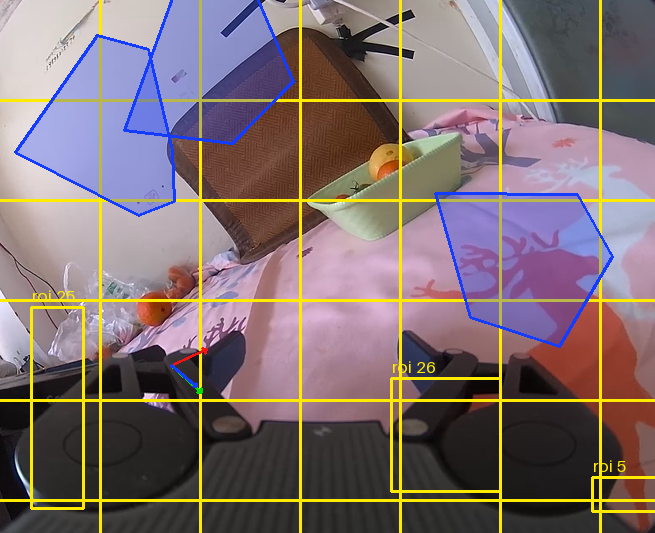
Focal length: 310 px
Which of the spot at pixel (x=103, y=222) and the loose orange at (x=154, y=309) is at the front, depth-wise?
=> That's the loose orange at (x=154, y=309).
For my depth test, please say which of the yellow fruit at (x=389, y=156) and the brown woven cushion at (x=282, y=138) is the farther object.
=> The brown woven cushion is further.
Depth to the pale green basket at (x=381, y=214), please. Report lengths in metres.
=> It's 0.292 meters away.
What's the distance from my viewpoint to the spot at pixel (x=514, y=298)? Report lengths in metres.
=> It's roughly 0.152 meters from the lens.
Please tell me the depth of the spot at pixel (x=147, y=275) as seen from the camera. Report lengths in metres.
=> It's about 0.665 meters away.
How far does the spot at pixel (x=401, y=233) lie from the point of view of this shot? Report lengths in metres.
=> About 0.292 meters.
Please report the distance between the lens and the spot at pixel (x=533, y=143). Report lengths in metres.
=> 0.293 meters, roughly.
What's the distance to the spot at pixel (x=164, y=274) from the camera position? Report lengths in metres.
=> Maybe 0.664 meters.
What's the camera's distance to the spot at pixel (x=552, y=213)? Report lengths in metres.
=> I'd estimate 0.183 meters.
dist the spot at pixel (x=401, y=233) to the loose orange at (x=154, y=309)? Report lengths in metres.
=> 0.438 meters
